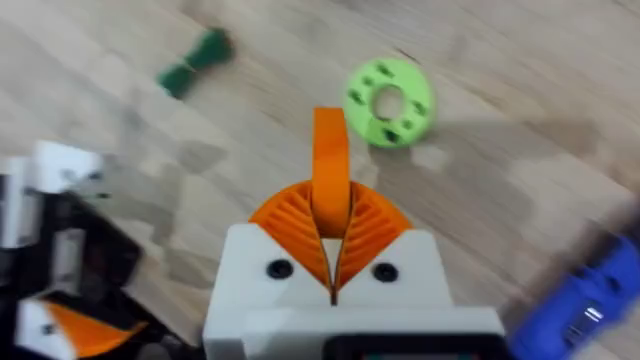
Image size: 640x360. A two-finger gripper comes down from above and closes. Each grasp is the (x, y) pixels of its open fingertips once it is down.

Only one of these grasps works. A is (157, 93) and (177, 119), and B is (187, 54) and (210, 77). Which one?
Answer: B

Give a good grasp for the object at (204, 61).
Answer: [[187, 50], [211, 79]]

